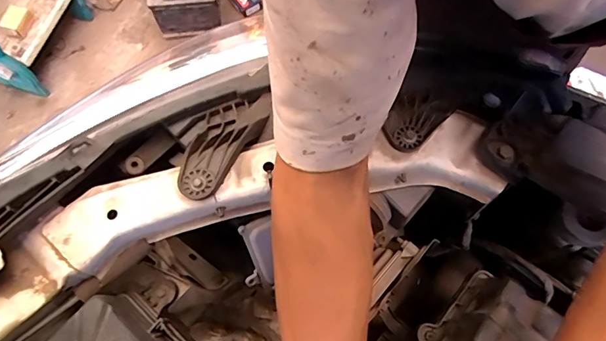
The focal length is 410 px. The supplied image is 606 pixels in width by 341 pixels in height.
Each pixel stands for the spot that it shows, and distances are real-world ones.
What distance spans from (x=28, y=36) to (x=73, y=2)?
24.5cm

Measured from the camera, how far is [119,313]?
361mm

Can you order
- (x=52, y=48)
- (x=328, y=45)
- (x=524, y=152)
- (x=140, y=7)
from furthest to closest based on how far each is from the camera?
(x=140, y=7) → (x=52, y=48) → (x=524, y=152) → (x=328, y=45)

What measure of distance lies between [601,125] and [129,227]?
0.489 meters

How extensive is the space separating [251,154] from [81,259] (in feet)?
0.560

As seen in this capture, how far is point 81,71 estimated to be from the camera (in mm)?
1719

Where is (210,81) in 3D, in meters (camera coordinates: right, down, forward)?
(-0.089, -0.086, 0.410)

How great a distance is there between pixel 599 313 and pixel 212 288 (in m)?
0.429

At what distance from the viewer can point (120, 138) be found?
15.23 inches

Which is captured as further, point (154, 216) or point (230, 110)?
point (230, 110)

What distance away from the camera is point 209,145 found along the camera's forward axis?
38.4 centimetres

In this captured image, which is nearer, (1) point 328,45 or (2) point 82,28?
(1) point 328,45

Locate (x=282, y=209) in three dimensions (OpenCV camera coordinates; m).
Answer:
(-0.013, 0.027, 0.280)

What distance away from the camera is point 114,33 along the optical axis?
1785mm

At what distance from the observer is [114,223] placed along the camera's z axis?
0.365m

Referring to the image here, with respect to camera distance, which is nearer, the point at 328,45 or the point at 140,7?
the point at 328,45

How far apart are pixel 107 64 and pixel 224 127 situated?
1.550 metres

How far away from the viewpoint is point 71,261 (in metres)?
0.361

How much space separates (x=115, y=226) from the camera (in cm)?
36.4

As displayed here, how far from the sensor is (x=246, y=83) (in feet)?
1.337

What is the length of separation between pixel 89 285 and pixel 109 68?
1.544 metres

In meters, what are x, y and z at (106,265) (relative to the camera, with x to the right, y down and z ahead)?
(-0.179, 0.087, 0.381)

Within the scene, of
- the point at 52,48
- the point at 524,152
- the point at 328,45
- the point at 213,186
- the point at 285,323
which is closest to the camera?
the point at 328,45
